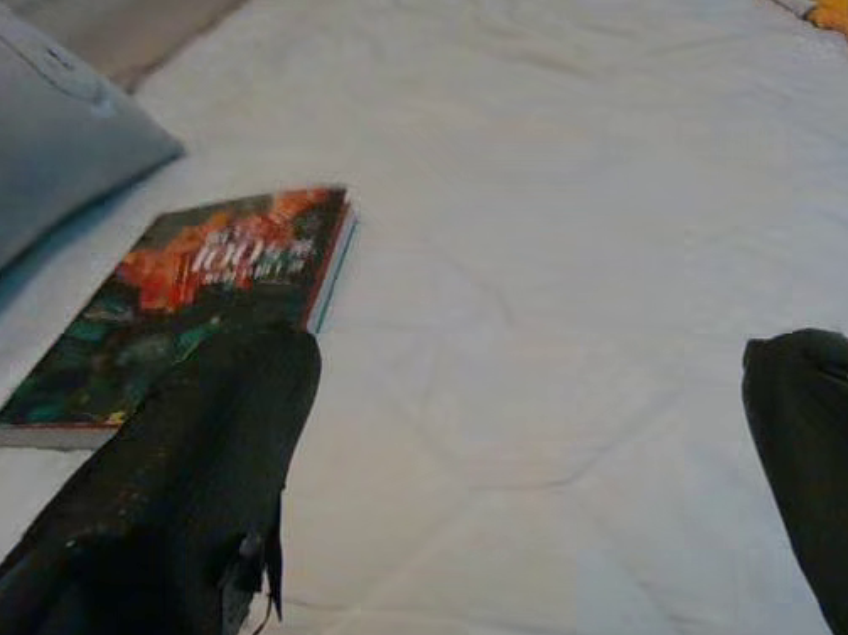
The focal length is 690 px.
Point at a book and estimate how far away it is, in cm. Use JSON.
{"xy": [253, 260], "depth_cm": 41.9}
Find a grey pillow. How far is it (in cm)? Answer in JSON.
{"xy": [36, 137], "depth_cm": 45.2}
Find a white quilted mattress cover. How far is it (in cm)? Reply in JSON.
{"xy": [621, 172], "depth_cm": 50.0}
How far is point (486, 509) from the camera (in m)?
0.29
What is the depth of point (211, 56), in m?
0.84
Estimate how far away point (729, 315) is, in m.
0.37
